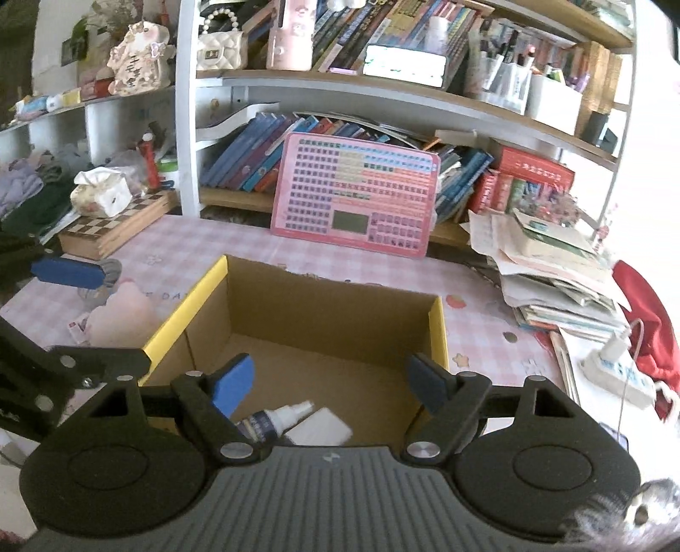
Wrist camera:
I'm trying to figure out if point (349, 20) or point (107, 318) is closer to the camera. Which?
point (107, 318)
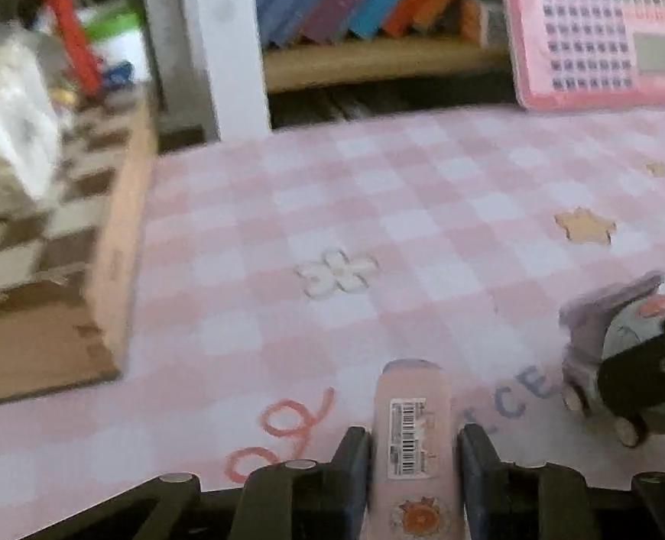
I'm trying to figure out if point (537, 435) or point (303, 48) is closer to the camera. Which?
point (537, 435)
